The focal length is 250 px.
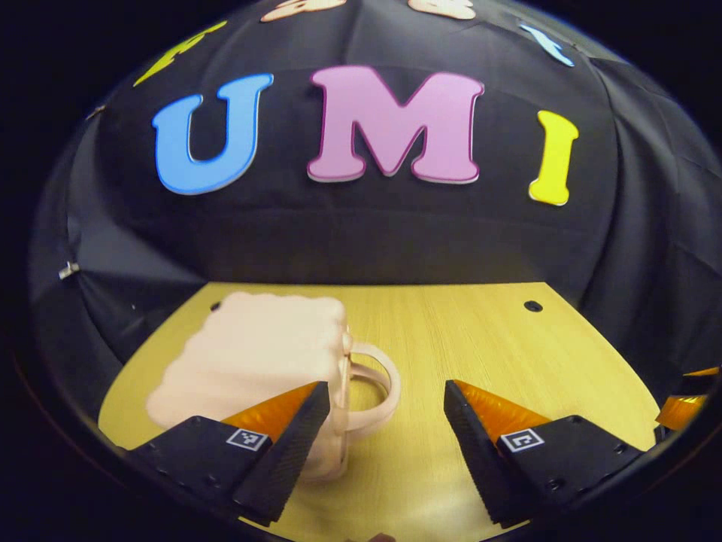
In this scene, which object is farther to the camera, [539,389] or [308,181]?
[308,181]

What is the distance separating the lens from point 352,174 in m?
0.439

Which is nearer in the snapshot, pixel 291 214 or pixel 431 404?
pixel 431 404

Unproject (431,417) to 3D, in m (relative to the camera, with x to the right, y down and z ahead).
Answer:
(0.098, 0.247, 0.284)

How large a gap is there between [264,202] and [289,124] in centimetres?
19.7

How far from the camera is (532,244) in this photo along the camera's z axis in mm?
536

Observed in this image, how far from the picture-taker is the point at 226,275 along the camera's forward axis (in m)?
0.621

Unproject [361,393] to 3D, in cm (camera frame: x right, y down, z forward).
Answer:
(-0.4, 22.0, 33.7)

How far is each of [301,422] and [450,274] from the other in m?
0.575

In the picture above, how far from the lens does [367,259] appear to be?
57.1cm

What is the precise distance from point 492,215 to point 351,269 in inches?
14.72

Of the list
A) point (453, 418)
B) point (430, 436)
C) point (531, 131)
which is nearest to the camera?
point (453, 418)

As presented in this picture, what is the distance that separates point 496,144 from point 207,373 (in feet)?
2.134

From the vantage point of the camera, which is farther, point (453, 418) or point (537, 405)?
point (537, 405)

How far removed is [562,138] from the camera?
0.343 m

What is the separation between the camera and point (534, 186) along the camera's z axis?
43.3cm

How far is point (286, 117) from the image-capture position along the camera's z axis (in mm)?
366

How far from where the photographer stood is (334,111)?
14.17 inches

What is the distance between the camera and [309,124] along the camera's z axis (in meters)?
0.378

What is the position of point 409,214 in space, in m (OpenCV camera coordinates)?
(0.103, -0.138, 0.498)

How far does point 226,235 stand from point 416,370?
553mm

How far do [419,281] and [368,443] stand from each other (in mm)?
459

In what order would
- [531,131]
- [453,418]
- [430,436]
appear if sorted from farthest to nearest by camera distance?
[531,131]
[430,436]
[453,418]
